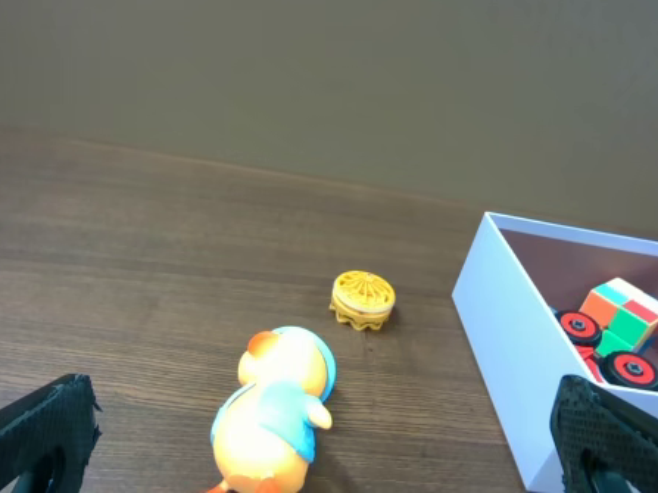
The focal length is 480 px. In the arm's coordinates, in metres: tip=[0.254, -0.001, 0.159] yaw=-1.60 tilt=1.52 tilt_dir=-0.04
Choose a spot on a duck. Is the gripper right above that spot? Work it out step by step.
Duck: at (274, 427)
Where the gripper would land: below the image
Offset right in the image ≈ -0.001 m
Offset up in the image ≈ 0.088 m
Image right, in the arm's axes = (cos(yaw), sin(yaw)) = (cos(-1.60), sin(-1.60)) = (-0.029, -1.000)
Image up, in the arm's axes = (-sin(yaw), cos(yaw)) = (1.000, -0.029)
Move = offset right × image right + offset up × image up = -0.001 × (-0.029, -1.000) + 0.088 × (1.000, -0.029) = (0.088, -0.002) m
Goal = tip + move = (0.254, -0.001) + (0.088, -0.002) = (0.342, -0.003) m
Length of the move = √(0.088² + (-0.002)²) = 0.088 m
Lined up (within 0.02 m)? 0.088 ≥ 0.02, so no
